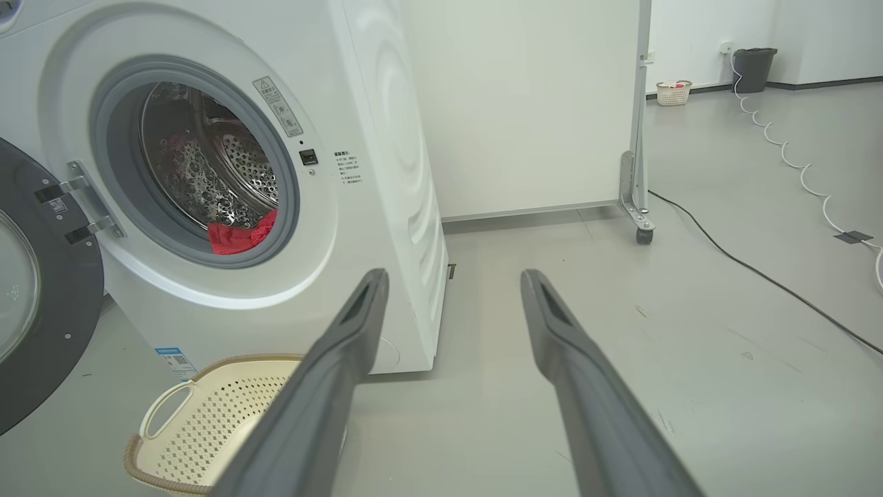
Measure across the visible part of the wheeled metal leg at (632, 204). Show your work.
Real size ≈ 25.0 cm
Opposite edges: (620, 159), (644, 244)
Size in pixels = sqrt((644 - 620)^2 + (244 - 159)^2) = 88 px
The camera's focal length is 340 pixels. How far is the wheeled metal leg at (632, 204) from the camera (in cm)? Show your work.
Depth = focal length * real size / size in pixels = 340 * 25.0 / 88 = 96.6 cm
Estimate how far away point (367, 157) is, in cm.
43.8
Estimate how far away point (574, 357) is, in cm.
7.6
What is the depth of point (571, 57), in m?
0.84
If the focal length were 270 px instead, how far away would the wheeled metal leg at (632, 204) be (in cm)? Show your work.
Depth = focal length * real size / size in pixels = 270 * 25.0 / 88 = 76.7 cm
